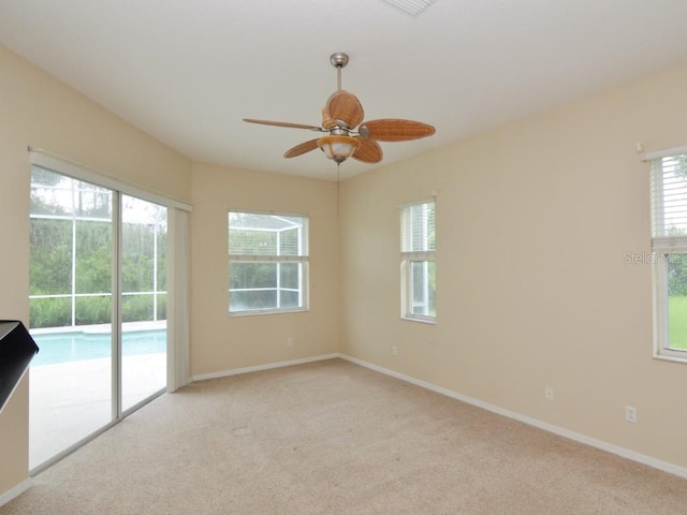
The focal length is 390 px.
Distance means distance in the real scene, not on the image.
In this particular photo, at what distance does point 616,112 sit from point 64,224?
4223 mm

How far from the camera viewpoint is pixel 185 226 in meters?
4.64

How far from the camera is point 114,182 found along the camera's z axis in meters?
3.26

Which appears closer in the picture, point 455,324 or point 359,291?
point 455,324

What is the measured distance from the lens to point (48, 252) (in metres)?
2.77

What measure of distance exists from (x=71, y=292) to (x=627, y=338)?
4.18m

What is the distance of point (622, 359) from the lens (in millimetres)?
2826

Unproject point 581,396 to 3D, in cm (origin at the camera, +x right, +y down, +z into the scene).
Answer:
(189, 110, 306)

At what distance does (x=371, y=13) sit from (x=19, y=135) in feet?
7.49

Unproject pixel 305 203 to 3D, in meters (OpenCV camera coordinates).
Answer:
(-0.56, -0.79, 5.64)

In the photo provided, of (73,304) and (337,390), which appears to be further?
(337,390)

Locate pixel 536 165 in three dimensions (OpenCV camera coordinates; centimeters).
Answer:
(169, -81, 338)

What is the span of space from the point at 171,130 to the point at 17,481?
9.78 ft

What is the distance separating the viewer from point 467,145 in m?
3.98

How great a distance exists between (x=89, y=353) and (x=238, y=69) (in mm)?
2594

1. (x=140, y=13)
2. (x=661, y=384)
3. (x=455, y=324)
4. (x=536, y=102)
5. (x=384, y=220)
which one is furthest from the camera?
(x=384, y=220)

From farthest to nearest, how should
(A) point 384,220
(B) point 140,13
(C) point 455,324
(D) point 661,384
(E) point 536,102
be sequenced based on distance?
(A) point 384,220, (C) point 455,324, (E) point 536,102, (D) point 661,384, (B) point 140,13

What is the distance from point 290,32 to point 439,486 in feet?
9.49

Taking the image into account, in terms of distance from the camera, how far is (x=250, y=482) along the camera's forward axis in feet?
8.22

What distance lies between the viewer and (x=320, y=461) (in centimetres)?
276

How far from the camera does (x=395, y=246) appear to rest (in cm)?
491

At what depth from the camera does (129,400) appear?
3734 millimetres

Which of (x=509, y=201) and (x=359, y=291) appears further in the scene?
(x=359, y=291)
